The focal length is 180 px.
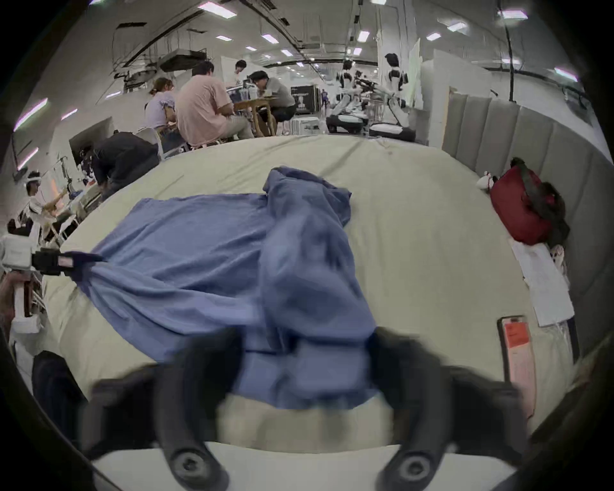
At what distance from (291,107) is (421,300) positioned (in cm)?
279.0

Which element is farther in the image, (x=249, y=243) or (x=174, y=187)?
(x=174, y=187)

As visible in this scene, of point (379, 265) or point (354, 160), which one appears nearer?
point (379, 265)

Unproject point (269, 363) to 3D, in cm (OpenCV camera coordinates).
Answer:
(-3.3, 10.4, 13.6)

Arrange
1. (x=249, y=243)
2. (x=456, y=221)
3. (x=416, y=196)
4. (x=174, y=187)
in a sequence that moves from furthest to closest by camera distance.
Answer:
(x=174, y=187), (x=416, y=196), (x=456, y=221), (x=249, y=243)

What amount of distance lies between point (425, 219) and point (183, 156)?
1238 mm

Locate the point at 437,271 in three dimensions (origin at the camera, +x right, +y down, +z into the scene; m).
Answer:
(0.180, 0.035, 0.207)

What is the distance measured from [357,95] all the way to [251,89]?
7.366ft

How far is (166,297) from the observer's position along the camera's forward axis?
17.7cm

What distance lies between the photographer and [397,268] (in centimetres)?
21.6

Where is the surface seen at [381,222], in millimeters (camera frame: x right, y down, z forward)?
(123, -38, 283)

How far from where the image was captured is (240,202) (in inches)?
13.30

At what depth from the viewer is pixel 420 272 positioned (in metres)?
0.208

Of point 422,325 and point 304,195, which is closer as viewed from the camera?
point 422,325

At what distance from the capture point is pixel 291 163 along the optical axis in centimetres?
49.1

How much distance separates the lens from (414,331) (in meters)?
0.157

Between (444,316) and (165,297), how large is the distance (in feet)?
1.103

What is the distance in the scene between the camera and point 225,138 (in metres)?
1.394

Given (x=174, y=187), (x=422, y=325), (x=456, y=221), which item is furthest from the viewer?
(x=174, y=187)

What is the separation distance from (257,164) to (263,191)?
19.8cm

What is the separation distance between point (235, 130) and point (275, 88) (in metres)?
1.058

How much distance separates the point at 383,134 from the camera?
2.194 meters

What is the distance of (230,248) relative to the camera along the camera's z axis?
243mm
